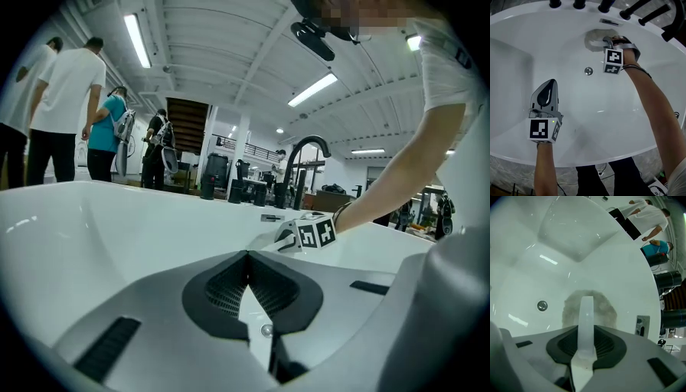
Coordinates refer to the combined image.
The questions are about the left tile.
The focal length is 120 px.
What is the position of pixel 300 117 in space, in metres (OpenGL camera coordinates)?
(1.318, 1.769, -2.206)

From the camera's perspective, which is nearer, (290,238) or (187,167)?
(290,238)

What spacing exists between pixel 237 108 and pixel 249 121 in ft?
1.468

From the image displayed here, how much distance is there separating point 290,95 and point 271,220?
2.946 metres

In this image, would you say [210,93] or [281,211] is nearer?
[281,211]

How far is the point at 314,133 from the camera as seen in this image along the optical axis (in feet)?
10.712

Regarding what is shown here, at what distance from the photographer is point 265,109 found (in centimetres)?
279.7

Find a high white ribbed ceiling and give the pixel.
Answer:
(229, 54)

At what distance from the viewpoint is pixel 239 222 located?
0.388 metres

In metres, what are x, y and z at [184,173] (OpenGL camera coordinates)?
(-1.409, 0.472, -2.540)

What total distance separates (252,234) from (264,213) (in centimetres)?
8.8

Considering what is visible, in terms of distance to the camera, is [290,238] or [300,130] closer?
[290,238]

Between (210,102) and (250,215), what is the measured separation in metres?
3.296

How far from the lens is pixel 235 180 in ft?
1.300

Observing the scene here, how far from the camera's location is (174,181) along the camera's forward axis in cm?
255.6

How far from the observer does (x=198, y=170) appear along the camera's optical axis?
2780 millimetres

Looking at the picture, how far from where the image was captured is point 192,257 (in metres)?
0.349

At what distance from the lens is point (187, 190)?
2.507 meters

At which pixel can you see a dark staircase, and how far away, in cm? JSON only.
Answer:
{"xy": [189, 123], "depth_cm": 317.4}
